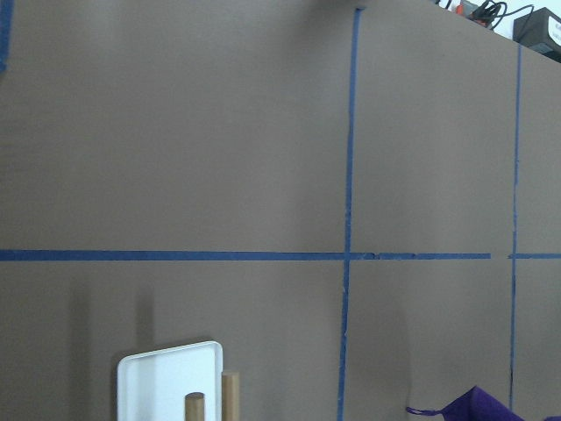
From where the picture was taken, pixel <294, 70> is about 51.2 cm away.
The straight-line distance between pixel <414, 167> and pixel <401, 288> is 18.4 cm.
The depth of pixel <401, 288> is 60.0 cm.
The distance of pixel <108, 392> from pixel <157, 139> is about 25.4 cm.
From where the picture was taken, pixel <319, 332> is about 52.3 cm away.
The camera sees pixel <340, 317> at a depth of 54.1 cm.
